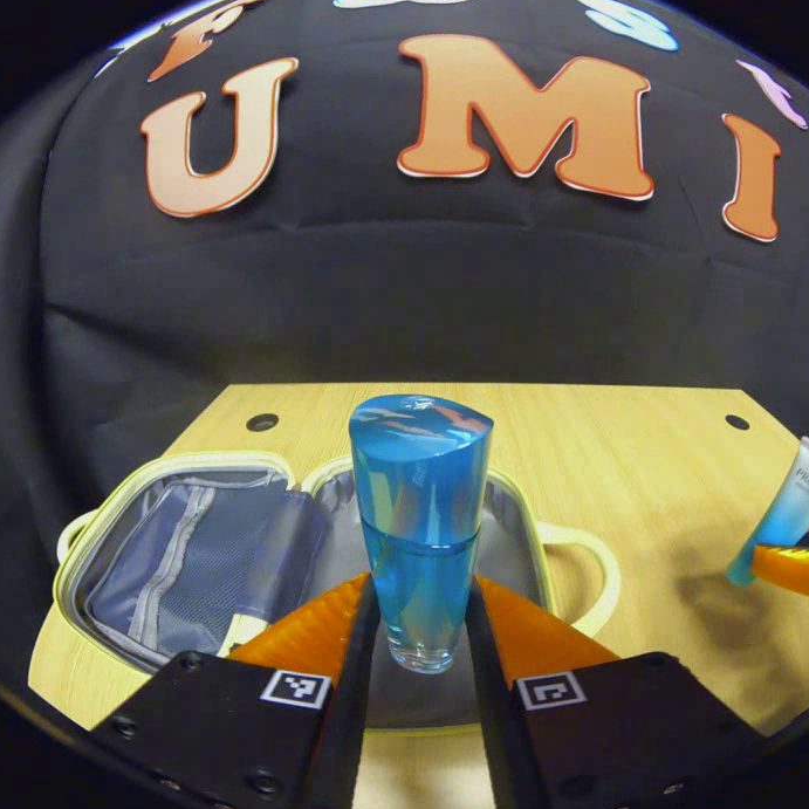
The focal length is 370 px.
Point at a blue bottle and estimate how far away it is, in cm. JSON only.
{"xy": [422, 437], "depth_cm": 9.1}
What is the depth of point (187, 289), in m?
0.554
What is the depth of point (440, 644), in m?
0.131
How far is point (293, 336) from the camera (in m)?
0.634
